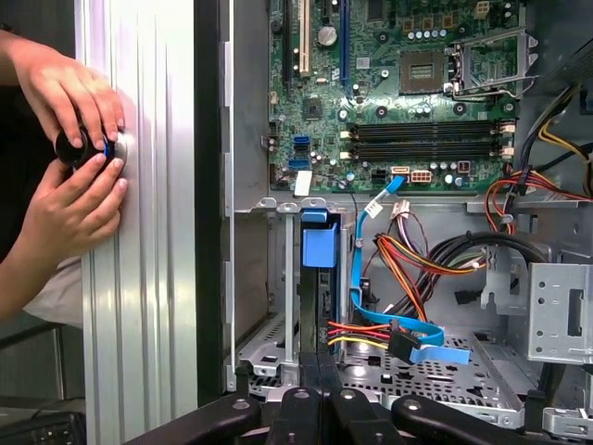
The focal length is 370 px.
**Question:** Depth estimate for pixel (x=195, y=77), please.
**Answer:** 251 mm.

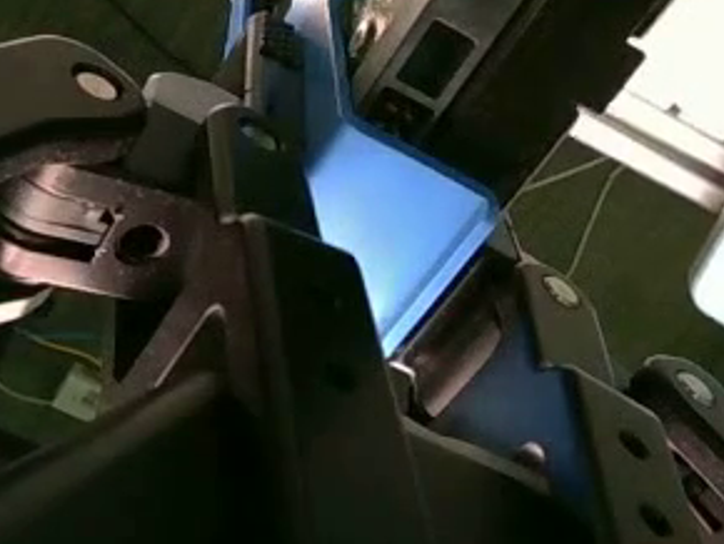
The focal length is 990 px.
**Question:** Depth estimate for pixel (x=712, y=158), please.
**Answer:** 553 mm.

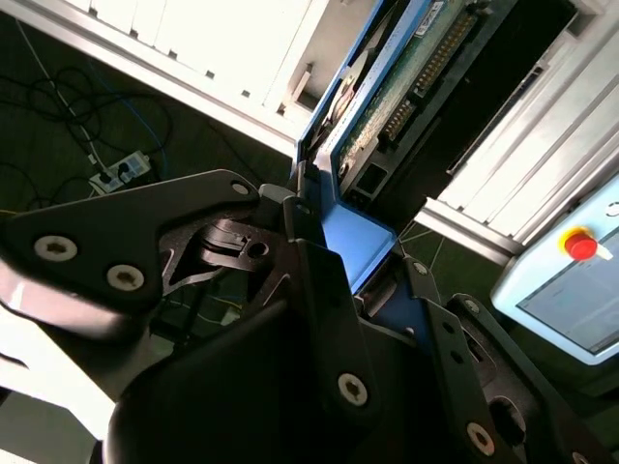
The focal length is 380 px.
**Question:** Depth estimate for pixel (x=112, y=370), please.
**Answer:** 63 mm.

